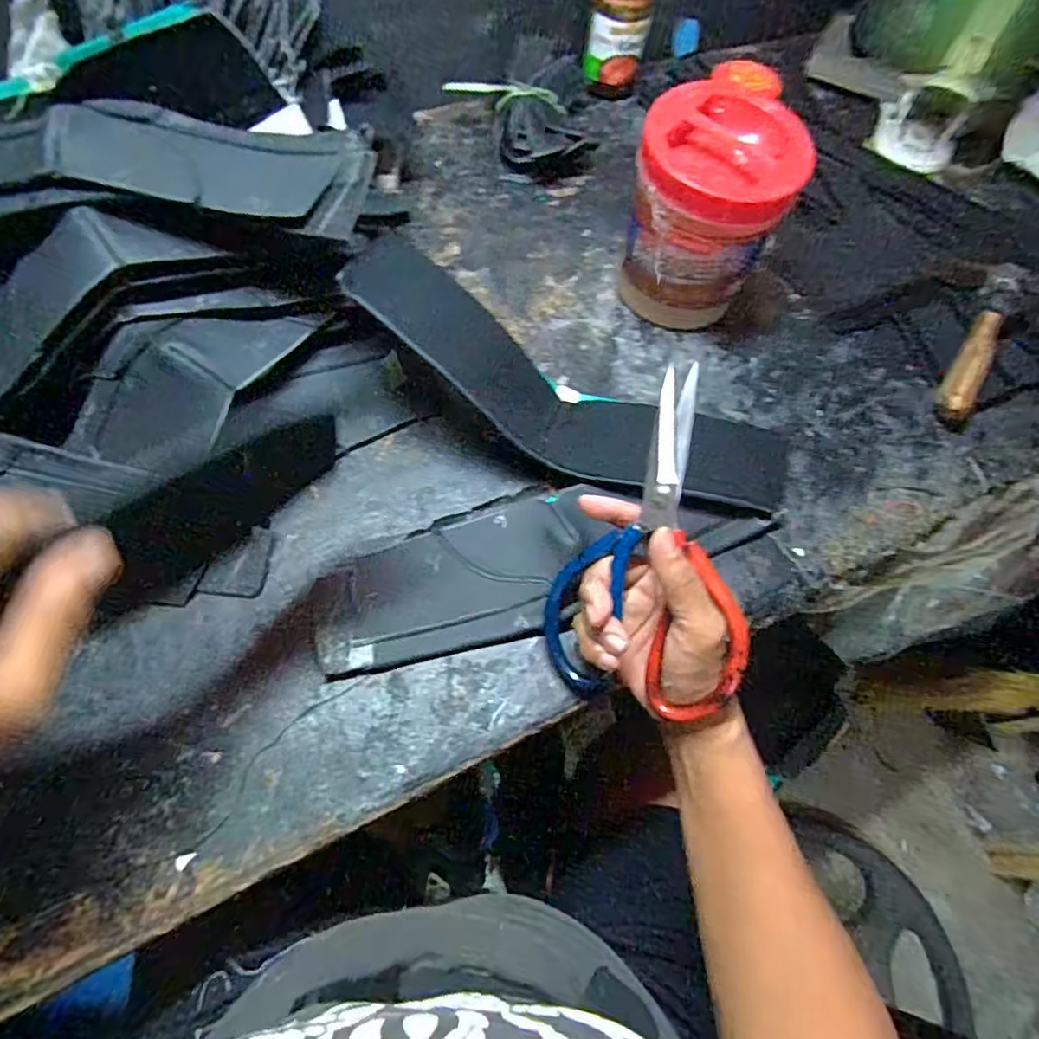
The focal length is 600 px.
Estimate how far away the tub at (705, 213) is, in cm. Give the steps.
Endpoints: (774, 73), (627, 307)
True size ≈ 22.6 cm
Apparent size = √((774 - 627)² + (307 - 73)²) = 276 px
Distance from the camera = focal length · true size / apparent size = 600 · 22.6 / 276 = 49.1 cm
